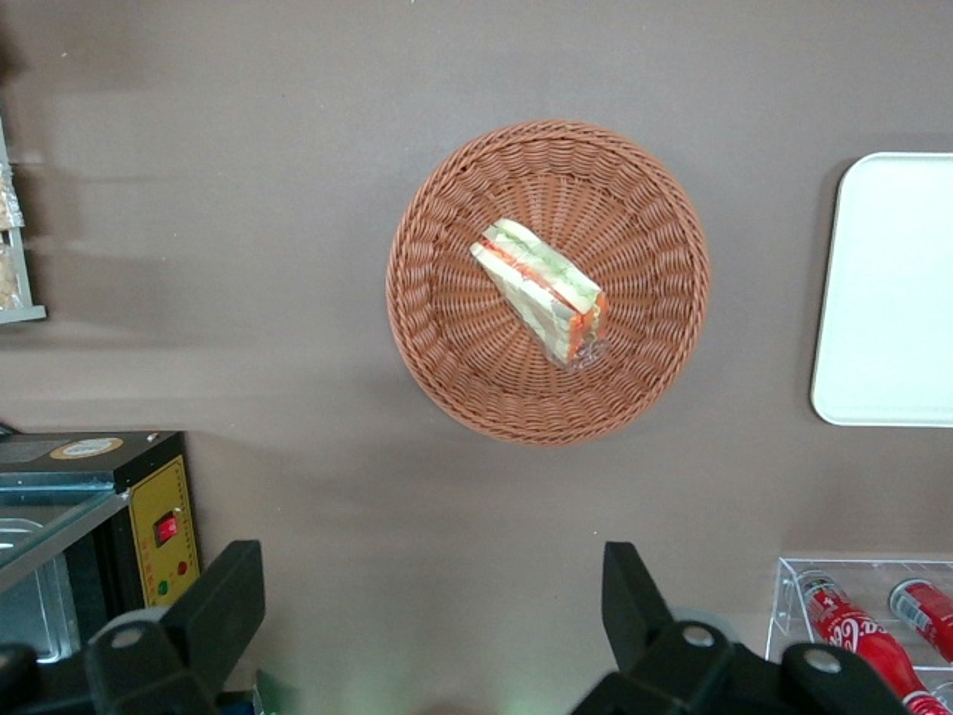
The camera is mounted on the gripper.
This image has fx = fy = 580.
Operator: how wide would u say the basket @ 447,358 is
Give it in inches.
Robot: about 11.3 in
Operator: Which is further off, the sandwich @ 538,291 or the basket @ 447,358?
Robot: the basket
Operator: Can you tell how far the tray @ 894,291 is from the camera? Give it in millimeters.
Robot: about 566 mm
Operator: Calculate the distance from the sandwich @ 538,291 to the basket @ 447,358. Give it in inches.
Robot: about 5.4 in
